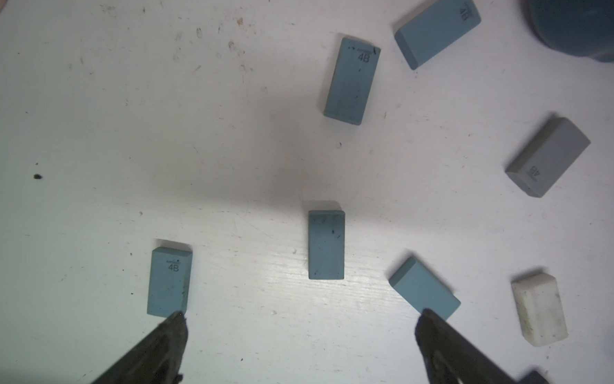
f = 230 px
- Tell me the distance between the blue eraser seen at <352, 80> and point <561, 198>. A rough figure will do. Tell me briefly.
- Measured point to point, the blue eraser seen at <352, 80> and point <561, 198> are 17 centimeters apart.
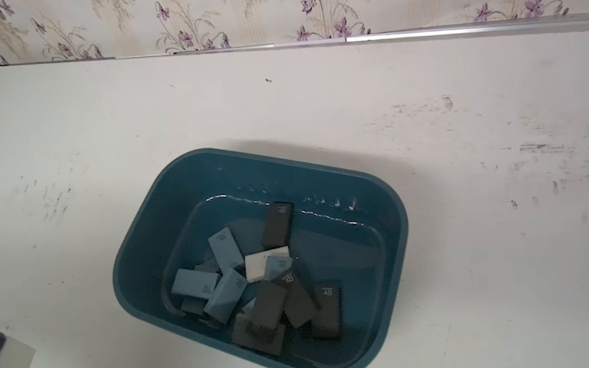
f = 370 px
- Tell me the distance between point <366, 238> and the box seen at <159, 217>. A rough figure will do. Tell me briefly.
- Measured point to point, point <366, 238> and the box seen at <159, 217> are 21 centimeters apart.
